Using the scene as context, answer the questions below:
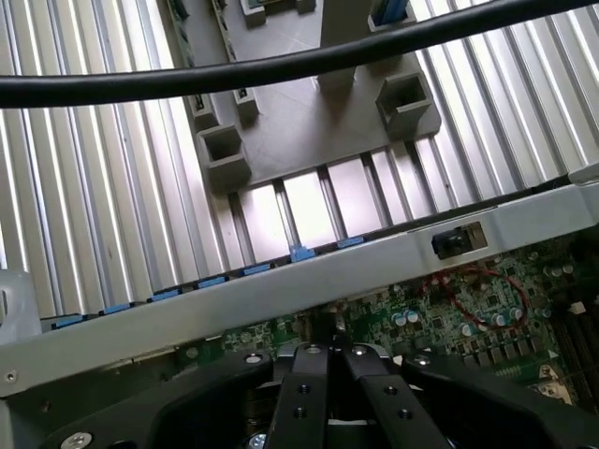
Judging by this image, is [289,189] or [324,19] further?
[289,189]

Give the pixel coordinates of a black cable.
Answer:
[281,66]

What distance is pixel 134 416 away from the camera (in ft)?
0.259

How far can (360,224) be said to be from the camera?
0.307 metres

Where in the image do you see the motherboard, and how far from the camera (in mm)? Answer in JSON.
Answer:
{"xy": [468, 299], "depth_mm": 278}

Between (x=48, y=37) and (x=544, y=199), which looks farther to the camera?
(x=48, y=37)

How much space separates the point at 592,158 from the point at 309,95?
0.252 m

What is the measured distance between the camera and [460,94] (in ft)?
1.070

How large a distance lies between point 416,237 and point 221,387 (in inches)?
3.28

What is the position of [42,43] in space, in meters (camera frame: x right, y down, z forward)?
(-0.235, -0.170, 0.334)

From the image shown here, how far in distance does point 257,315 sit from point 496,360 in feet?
0.719

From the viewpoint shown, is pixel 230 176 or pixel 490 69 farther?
pixel 490 69

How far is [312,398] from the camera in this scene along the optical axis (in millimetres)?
85

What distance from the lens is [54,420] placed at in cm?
14.9

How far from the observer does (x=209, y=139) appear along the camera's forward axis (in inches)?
10.97

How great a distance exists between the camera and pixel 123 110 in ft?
1.060

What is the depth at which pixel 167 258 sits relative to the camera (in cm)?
30.4

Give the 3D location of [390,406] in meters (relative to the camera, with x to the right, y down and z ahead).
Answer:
(0.020, 0.039, 0.081)

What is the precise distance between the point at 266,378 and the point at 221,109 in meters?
0.260
